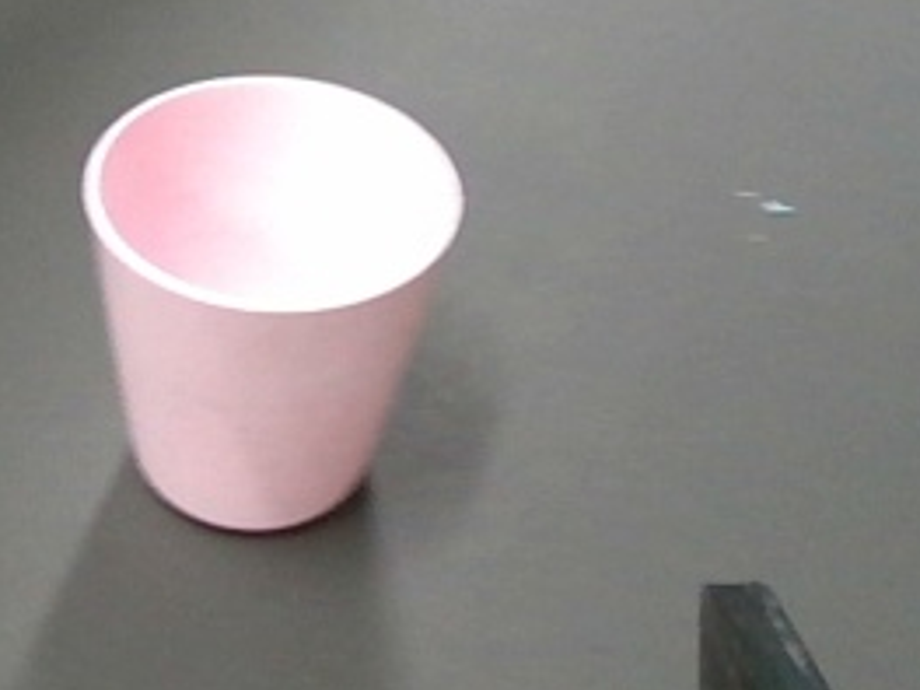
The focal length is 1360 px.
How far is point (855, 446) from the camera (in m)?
0.351
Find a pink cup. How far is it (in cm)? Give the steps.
Pixel: (271, 211)
Endpoints: (164, 496), (313, 81)
Size in pixels = sqrt((313 - 164)^2 + (496 - 81)^2) = 441 px
True size ≈ 9.9 cm
Depth = focal length * true size / size in pixels = 1360 * 9.9 / 441 = 30.5 cm
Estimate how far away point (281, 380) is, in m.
0.266
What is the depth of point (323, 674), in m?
0.282
